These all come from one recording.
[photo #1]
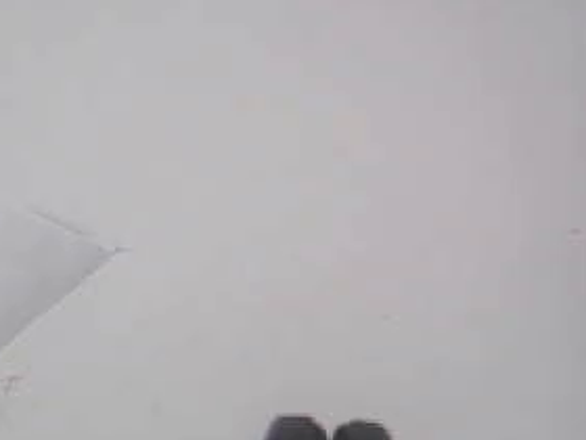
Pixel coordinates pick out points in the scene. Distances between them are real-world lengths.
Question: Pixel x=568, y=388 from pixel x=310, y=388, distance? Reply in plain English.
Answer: Roughly 0.256 m.

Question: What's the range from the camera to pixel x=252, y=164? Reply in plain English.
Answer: Somewhere near 0.452 m.

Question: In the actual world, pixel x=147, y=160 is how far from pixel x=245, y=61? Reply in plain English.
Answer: 0.099 m

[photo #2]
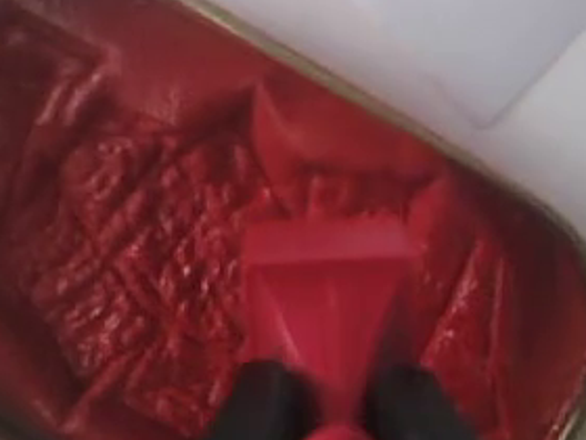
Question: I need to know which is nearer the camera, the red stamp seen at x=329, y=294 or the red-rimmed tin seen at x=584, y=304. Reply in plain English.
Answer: That's the red stamp.

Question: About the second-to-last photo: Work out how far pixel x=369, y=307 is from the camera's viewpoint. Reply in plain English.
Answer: Its depth is about 0.378 m.

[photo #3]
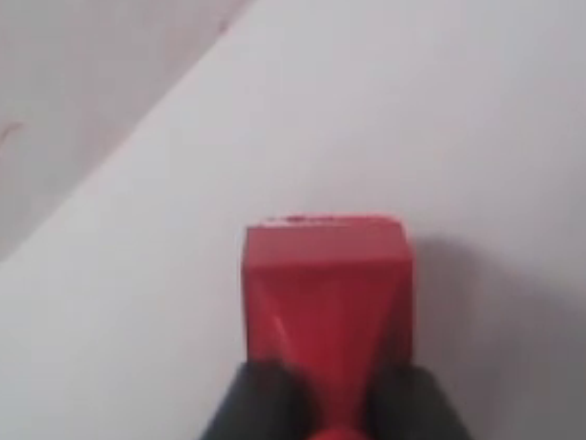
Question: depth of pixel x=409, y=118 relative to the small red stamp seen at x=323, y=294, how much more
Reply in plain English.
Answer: I'd say 0.048 m.

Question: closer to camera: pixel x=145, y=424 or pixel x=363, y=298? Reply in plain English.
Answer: Pretty sure it's pixel x=363, y=298.

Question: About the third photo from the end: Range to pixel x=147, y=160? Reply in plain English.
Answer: Looks like 0.455 m.

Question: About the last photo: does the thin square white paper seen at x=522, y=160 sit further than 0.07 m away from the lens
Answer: yep

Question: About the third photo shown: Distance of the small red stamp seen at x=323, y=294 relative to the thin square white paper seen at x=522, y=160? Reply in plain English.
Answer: That's roughly 0.061 m.

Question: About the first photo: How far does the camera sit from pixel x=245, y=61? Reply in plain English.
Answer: About 0.527 m.

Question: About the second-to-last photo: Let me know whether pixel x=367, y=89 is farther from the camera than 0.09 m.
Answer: yep

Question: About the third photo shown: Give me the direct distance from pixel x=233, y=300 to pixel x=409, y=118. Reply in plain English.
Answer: About 0.040 m, straight-line.

